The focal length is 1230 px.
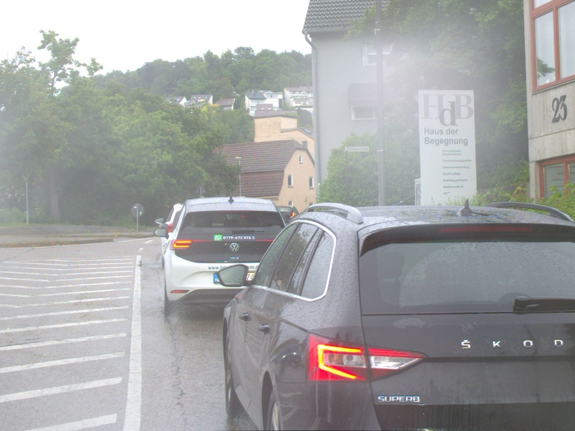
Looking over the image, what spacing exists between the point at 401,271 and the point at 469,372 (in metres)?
0.45

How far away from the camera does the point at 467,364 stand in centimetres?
445

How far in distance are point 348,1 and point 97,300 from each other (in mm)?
30619

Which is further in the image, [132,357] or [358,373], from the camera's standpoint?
[132,357]

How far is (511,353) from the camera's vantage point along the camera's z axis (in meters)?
4.50

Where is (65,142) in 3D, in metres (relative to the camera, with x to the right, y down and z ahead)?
(-10.32, -3.39, 57.37)

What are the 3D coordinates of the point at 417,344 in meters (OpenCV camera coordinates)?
(0.47, 0.47, 4.45)

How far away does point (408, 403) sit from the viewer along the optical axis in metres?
4.40

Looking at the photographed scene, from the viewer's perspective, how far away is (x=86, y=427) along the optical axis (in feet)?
27.3

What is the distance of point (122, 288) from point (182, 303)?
6.10 m

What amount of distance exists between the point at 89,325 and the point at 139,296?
435cm

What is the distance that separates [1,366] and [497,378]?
7674 millimetres

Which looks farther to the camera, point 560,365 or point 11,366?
point 11,366

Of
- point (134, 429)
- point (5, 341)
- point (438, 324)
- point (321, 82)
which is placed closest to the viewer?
point (438, 324)

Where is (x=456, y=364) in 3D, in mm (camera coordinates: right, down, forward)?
(614, 537, 4449)

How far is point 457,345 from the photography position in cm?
443

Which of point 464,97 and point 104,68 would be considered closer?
point 464,97

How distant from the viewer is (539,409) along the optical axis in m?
4.43

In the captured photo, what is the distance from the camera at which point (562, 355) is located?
14.8 ft

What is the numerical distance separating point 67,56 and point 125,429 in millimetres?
59473

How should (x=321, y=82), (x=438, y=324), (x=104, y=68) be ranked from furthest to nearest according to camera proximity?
(x=104, y=68), (x=321, y=82), (x=438, y=324)

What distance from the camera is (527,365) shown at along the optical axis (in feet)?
14.4

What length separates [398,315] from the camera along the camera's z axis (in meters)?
4.56
